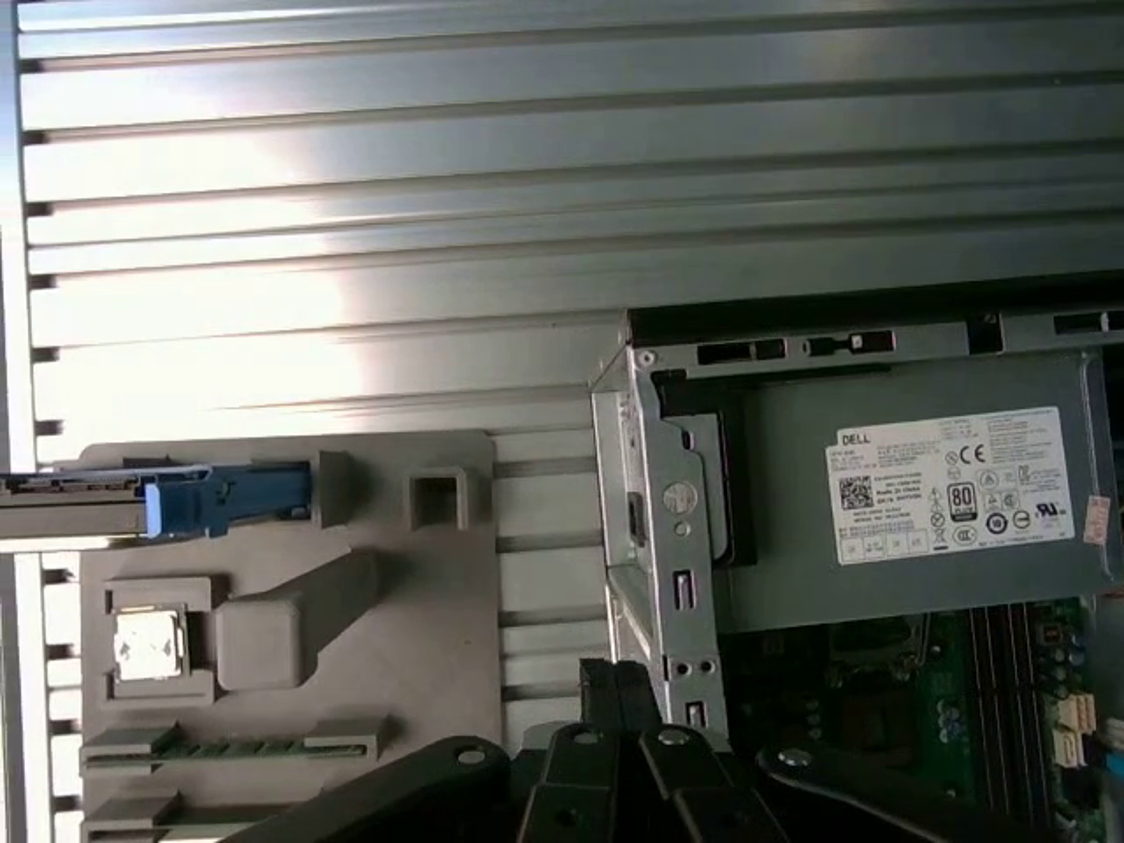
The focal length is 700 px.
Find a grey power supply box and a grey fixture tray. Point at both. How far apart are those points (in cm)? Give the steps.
Grey power supply box: at (914, 510), depth ~ 22.0 cm
Grey fixture tray: at (441, 615), depth ~ 36.7 cm
Offset across the image ~ 19.0 cm
Depth offset = 36.7 - 22.0 = 14.7 cm
Distance = sqrt(offset across the image**2 + depth offset**2) = sqrt(19.0**2 + 14.7**2) = 24.0 cm
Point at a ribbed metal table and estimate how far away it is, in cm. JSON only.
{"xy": [529, 176], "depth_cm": 38.0}
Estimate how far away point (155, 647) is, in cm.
34.9
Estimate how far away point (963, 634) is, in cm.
35.8
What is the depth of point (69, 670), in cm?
36.6
